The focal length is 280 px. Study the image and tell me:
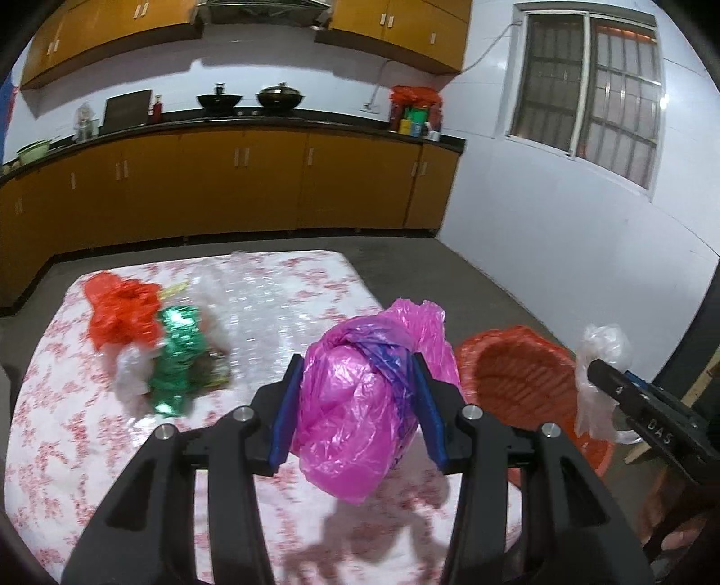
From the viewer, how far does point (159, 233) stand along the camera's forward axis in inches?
53.05

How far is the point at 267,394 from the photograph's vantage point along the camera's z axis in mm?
85

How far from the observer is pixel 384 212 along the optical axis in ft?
6.277

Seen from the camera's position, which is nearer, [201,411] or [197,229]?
[201,411]

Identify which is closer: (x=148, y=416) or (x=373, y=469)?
(x=373, y=469)

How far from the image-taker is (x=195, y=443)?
2.43 inches

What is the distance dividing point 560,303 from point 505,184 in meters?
0.843

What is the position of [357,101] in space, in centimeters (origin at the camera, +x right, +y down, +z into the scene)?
(-1.5, -155.0, 183.4)

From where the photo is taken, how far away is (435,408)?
0.257 feet

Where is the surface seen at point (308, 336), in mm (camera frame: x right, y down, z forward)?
(-60, 51, 323)

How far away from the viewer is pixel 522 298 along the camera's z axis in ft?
5.046

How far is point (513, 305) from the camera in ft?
5.011

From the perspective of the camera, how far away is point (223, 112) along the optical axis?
1307mm

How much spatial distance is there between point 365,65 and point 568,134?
160.9cm

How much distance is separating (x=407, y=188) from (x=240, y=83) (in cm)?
149.2

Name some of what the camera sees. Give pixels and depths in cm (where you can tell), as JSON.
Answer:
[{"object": "red bag", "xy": [121, 310], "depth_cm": 18.7}, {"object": "green foil wrapper", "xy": [180, 355], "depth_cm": 21.0}, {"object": "pink plastic bag", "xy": [360, 405], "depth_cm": 9.4}, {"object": "table", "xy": [330, 272], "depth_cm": 47.5}, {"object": "white bag", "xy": [130, 373], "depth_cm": 17.6}, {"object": "window", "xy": [589, 85]}]

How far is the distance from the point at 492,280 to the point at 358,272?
94.8 centimetres

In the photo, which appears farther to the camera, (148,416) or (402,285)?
(402,285)
